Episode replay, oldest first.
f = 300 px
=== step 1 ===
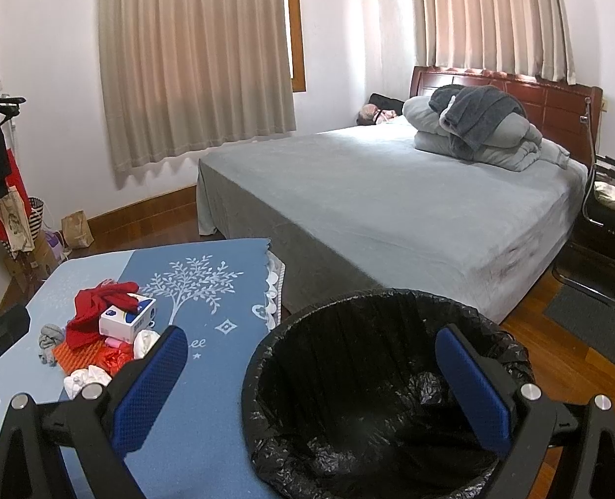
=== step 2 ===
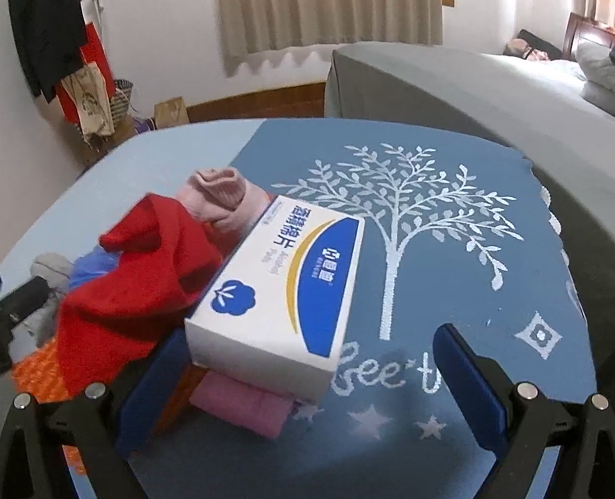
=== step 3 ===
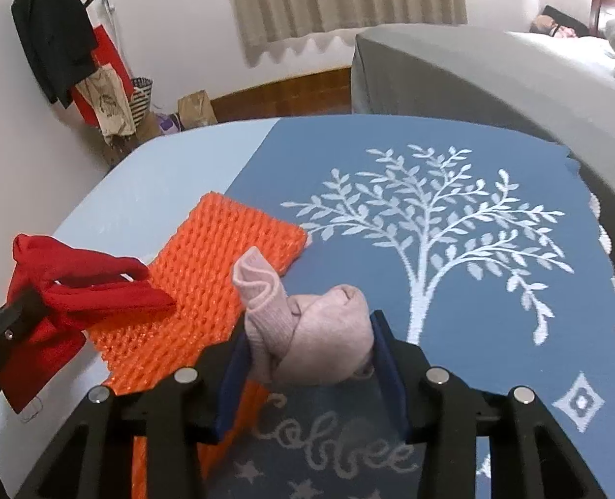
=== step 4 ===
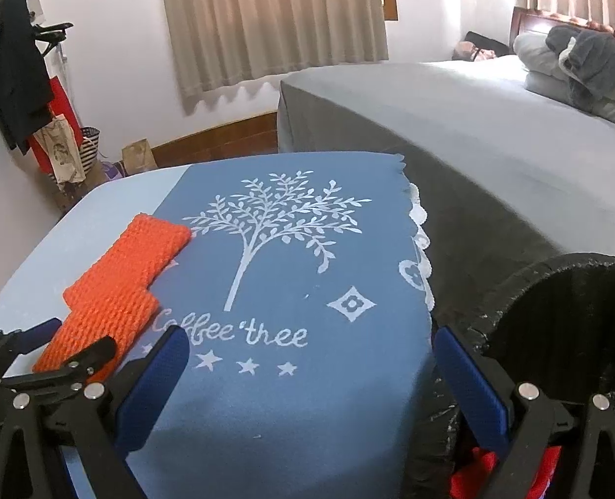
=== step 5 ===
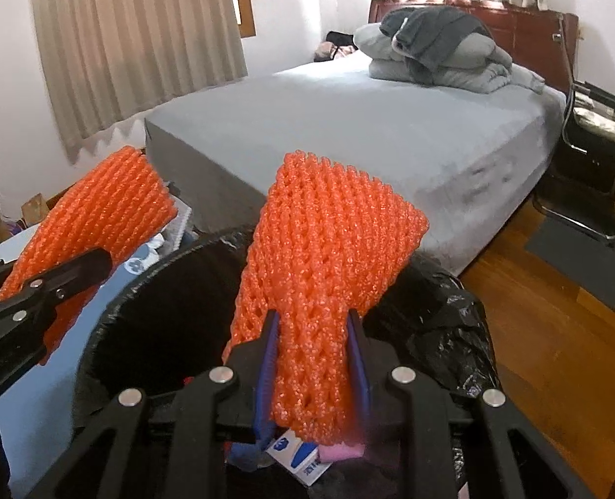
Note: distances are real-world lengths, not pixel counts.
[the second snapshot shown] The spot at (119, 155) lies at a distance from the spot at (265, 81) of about 173.2 cm.
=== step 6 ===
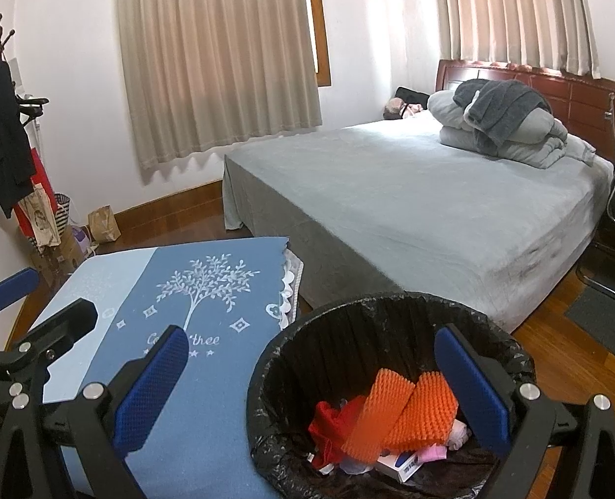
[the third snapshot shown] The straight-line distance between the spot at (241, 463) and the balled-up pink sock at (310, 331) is 7.7 cm.
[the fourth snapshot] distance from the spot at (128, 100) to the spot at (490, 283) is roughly 222.9 cm
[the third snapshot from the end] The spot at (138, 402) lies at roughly 6.9 cm from the camera.
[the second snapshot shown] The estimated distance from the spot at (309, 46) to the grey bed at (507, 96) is 149.3 cm.
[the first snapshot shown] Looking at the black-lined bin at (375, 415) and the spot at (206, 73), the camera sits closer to the black-lined bin at (375, 415).
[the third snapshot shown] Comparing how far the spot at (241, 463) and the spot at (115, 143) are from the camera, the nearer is the spot at (241, 463).
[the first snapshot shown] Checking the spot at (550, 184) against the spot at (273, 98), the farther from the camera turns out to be the spot at (273, 98).
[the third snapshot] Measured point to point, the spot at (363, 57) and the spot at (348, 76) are 60.5 cm apart.
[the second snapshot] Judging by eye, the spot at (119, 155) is 38.3 cm from the camera.
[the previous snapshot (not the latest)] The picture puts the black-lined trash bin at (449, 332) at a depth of 19.3 cm.
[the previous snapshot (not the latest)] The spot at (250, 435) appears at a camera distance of 6.2 cm.
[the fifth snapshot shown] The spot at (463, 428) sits 6.1 cm from the camera.
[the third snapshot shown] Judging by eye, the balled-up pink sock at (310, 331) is 10.1 cm from the camera.
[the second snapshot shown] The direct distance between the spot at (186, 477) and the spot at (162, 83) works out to 216.0 cm.
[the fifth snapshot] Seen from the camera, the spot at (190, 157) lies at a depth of 93.0 cm.
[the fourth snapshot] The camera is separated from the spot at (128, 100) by 161.7 cm.
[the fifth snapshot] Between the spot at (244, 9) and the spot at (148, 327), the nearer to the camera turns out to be the spot at (148, 327).
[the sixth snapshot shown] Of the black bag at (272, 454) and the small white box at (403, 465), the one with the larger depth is the small white box.
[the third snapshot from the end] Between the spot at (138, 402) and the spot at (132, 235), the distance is 28.0 cm.
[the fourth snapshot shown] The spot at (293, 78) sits 141.5 cm from the camera.
